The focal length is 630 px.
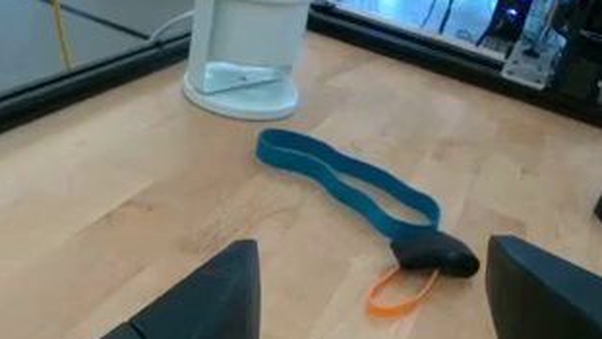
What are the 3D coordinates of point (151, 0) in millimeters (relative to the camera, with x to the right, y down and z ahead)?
(-788, -892, 3301)

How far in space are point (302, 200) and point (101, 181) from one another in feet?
0.440

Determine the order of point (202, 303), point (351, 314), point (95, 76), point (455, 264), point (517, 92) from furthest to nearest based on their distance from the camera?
point (517, 92), point (95, 76), point (455, 264), point (351, 314), point (202, 303)

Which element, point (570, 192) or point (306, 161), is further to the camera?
point (570, 192)

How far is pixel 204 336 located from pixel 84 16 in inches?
120.53

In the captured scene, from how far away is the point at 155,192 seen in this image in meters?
0.411

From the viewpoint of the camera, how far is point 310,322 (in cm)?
33.4

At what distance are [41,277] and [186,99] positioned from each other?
248 millimetres

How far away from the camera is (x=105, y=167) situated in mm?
424

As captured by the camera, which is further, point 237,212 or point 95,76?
point 95,76

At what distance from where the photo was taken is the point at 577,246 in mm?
454

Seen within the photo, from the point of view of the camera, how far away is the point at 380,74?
2.295 ft

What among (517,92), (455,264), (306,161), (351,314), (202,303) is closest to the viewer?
(202,303)

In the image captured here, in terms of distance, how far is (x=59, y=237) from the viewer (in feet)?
1.160

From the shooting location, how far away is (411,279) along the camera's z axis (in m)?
0.382

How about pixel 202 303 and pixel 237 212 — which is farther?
pixel 237 212

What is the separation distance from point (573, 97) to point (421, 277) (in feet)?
1.389

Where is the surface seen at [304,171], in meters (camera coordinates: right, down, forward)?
(0.003, 0.001, 0.467)

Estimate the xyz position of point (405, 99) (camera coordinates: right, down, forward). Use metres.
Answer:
(0.109, -0.073, 0.648)

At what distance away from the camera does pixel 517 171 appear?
0.548 meters

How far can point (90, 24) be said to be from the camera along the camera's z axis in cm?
281.3

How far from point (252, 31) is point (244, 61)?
0.087 ft

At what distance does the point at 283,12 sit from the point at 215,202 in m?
0.173
